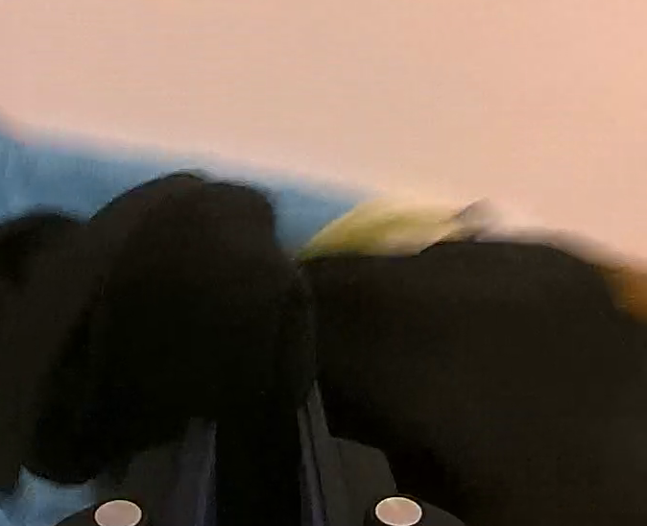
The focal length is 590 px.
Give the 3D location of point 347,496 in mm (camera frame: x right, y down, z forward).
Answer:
(4, 35, 84)

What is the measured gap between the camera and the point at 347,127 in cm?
26.7

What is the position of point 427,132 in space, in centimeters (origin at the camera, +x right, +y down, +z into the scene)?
(4.8, -5.8, 26.1)

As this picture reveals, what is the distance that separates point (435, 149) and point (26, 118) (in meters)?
0.216

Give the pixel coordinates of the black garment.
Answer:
(491,363)

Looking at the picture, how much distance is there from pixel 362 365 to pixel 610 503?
0.094 m

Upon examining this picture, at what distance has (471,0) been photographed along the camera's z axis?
221 millimetres

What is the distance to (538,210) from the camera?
0.902 feet

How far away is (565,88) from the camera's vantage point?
236 mm

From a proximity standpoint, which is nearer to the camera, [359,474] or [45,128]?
[359,474]

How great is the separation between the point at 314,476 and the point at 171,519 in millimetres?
23

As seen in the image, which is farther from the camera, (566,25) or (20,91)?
(20,91)

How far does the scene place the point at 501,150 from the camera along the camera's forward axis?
0.260 m

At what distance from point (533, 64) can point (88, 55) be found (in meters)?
0.207

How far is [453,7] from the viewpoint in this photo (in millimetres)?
225

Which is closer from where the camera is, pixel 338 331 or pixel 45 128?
pixel 338 331

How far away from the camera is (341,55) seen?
24.6 cm

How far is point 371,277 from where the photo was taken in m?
0.208
